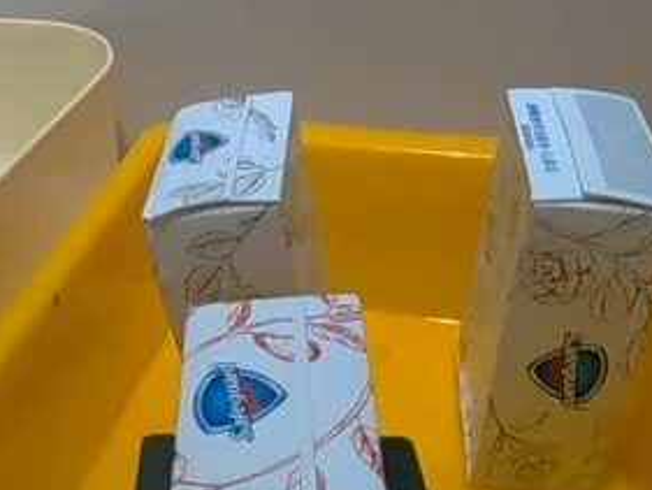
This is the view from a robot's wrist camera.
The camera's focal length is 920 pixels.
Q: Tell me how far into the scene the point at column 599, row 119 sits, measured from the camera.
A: 24.4 cm
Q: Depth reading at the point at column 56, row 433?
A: 25.0 cm
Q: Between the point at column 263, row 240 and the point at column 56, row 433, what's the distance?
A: 8.8 cm
